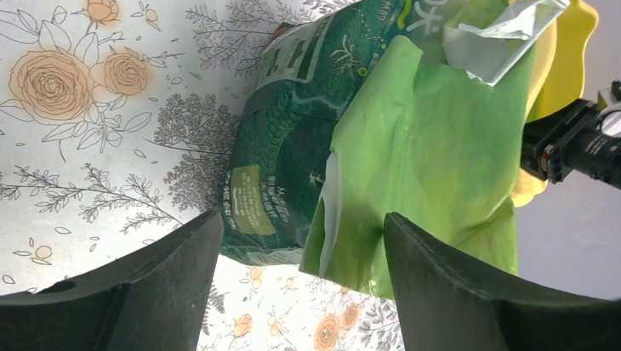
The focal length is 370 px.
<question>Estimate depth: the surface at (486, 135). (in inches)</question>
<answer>7.5 in</answer>
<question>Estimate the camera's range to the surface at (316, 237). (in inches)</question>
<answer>6.1 in</answer>
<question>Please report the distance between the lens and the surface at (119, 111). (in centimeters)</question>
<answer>22.6 cm</answer>
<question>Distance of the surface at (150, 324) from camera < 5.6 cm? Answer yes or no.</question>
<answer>no</answer>
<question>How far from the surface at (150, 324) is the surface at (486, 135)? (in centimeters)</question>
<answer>17.5 cm</answer>
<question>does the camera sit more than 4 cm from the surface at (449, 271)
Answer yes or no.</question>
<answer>yes</answer>
